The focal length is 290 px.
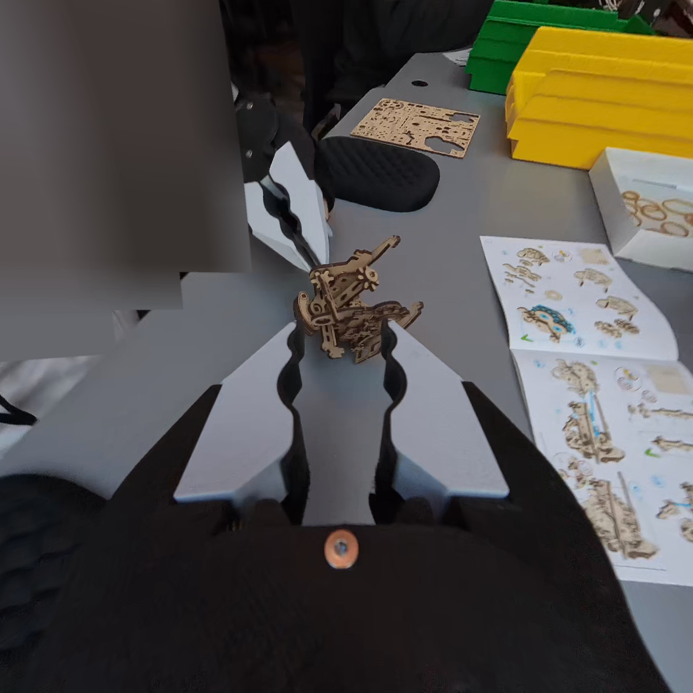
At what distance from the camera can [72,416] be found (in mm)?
208

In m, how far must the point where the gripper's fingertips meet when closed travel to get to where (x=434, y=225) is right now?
0.252

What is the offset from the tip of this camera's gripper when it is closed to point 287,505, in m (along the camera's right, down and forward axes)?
(-0.035, 0.113, 0.028)

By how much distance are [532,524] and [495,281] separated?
0.897 ft

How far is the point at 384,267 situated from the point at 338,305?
0.126m

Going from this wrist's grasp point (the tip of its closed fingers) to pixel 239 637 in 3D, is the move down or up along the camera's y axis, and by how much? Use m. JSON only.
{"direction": "down", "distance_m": 0.054}

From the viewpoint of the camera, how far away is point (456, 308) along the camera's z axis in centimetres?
27.4

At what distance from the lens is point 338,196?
36.6 centimetres

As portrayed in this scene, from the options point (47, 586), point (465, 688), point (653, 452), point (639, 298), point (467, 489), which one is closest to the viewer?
point (465, 688)

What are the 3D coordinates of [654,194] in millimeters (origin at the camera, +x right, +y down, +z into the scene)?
(406, -201, 384)

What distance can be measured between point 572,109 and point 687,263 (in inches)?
9.03

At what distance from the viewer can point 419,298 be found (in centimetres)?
27.8

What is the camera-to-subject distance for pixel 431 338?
25.4cm

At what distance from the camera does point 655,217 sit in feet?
1.171

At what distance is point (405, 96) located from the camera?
1.888ft

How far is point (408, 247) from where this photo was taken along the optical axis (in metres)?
0.319

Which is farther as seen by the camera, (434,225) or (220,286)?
(434,225)

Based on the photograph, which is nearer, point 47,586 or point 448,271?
point 47,586

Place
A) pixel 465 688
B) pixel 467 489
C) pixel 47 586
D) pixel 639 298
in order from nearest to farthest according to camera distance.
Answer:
pixel 465 688 < pixel 467 489 < pixel 47 586 < pixel 639 298

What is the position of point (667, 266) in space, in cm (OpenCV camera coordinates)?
(34.1, -8.5, 30.9)

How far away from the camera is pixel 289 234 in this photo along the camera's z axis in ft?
0.706

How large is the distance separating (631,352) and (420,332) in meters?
0.178

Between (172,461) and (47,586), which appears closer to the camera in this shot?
(172,461)

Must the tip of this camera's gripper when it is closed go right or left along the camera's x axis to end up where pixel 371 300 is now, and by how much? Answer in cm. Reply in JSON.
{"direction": "right", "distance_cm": 2.6}

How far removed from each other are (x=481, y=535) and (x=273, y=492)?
0.046 m

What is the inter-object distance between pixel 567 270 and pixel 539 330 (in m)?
0.101

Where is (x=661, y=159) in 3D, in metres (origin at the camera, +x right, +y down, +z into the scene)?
(0.406, -0.241, 0.375)
